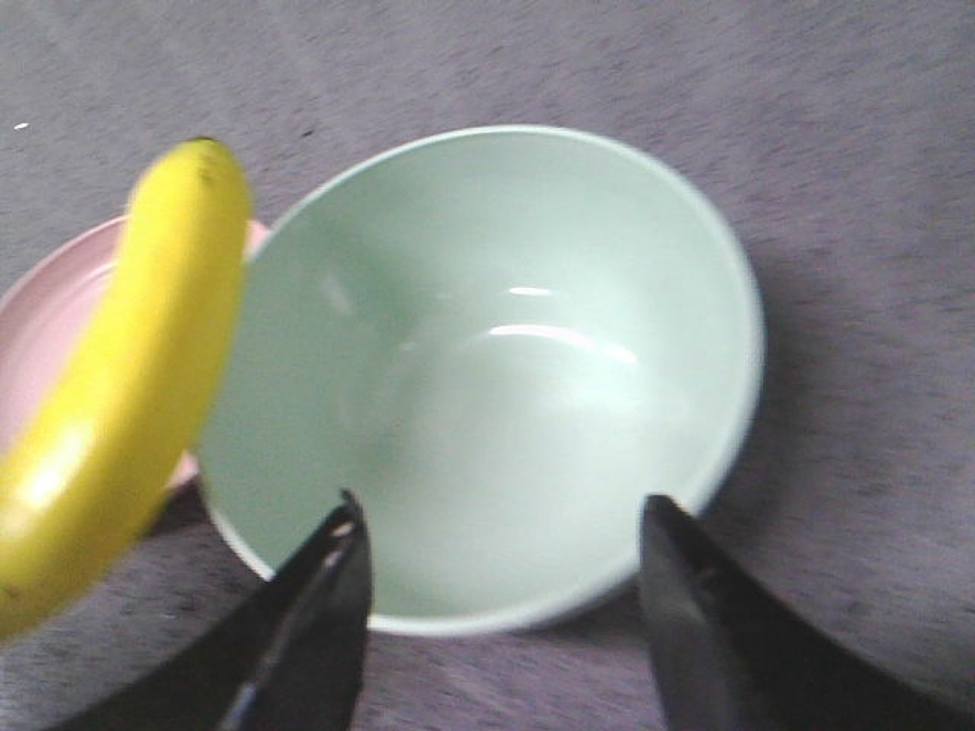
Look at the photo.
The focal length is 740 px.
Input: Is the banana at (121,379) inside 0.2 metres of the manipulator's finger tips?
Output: Yes
